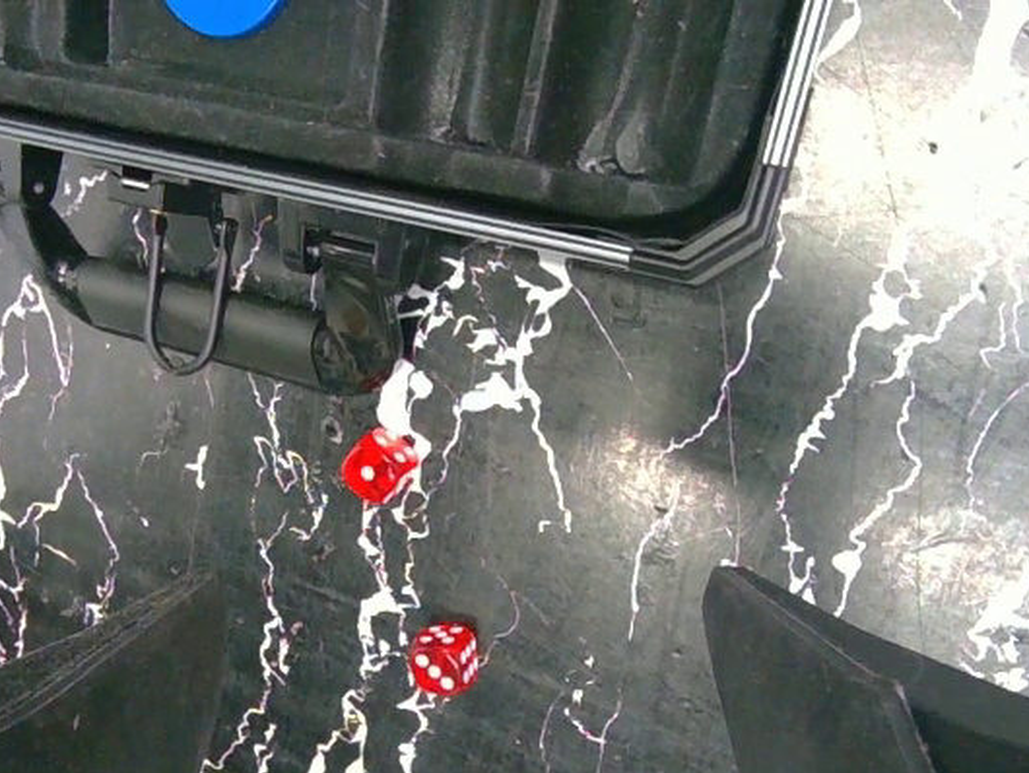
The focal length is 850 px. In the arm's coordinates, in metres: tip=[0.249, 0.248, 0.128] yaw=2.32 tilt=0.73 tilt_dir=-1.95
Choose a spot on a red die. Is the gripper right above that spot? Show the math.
Red die: at (445, 659)
Where the gripper would land: (582, 452)
Gap right in the image ≈ -0.039 m
Gap up in the image ≈ -0.066 m
Image right, in the arm's axes = (cos(yaw), sin(yaw)) = (cos(2.32), sin(2.32)) = (-0.681, 0.732)
Image up, in the arm's axes = (-sin(yaw), cos(yaw)) = (-0.732, -0.681)
Move = gap right × image right + gap up × image up = -0.039 × (-0.681, 0.732) + (-0.066) × (-0.732, -0.681) = (0.075, 0.016) m
Goal = tip + move = (0.249, 0.248) + (0.075, 0.016) = (0.324, 0.264) m
Length of the move = √(0.075² + 0.016²) = 0.077 m
Lined up (within 0.02 m)? 0.077 ≥ 0.02, so no
